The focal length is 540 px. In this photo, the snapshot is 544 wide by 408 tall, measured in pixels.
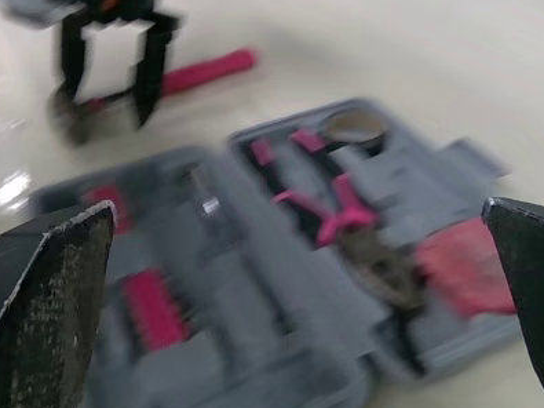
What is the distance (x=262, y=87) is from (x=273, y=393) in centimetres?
26.7

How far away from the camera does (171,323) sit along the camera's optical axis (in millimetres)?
249

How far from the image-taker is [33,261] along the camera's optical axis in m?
0.07

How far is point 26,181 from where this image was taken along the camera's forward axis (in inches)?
13.97

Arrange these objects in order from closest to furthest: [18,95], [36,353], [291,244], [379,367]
1. [36,353]
2. [379,367]
3. [291,244]
4. [18,95]

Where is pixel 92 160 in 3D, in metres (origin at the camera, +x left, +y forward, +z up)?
(0.124, 0.368, 0.030)

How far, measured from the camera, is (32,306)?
66 millimetres

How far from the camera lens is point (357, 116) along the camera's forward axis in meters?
0.37

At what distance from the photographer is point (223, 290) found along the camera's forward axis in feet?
0.88

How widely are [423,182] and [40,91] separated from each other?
31.8 cm

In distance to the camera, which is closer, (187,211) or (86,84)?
(187,211)

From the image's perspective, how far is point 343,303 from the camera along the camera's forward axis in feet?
0.85

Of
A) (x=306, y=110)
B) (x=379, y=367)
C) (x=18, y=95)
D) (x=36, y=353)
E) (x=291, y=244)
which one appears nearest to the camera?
(x=36, y=353)

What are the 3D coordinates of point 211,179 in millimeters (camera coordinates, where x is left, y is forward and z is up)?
(37, 330, 15)

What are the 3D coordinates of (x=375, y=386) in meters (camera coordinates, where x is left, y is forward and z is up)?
(-0.045, 0.241, -0.080)

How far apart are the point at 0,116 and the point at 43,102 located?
0.03 meters

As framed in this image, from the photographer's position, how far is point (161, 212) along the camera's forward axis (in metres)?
0.32

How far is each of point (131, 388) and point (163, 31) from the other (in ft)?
0.79

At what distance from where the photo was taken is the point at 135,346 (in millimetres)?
246

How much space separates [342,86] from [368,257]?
200 millimetres

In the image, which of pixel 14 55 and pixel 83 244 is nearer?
pixel 83 244

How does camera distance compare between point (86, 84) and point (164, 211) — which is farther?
point (86, 84)

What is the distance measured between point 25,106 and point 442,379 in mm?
366
